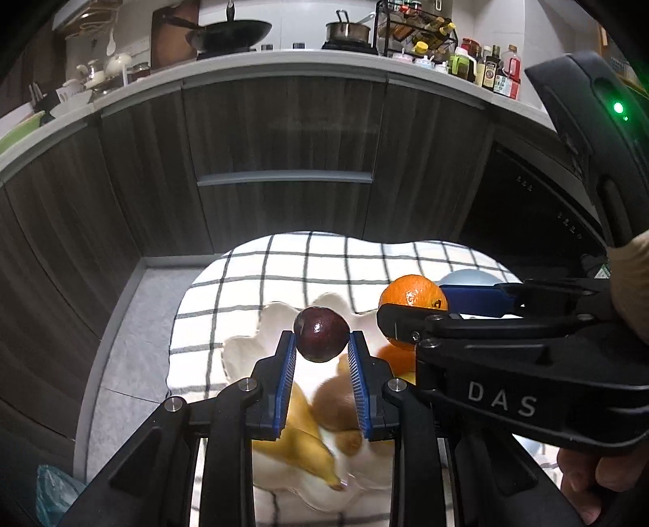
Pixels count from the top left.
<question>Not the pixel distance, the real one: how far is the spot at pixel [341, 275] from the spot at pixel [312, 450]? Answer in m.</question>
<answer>0.250 meters</answer>
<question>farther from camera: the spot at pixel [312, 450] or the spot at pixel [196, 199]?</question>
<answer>The spot at pixel [196, 199]</answer>
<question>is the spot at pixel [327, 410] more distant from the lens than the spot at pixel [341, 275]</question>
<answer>No</answer>
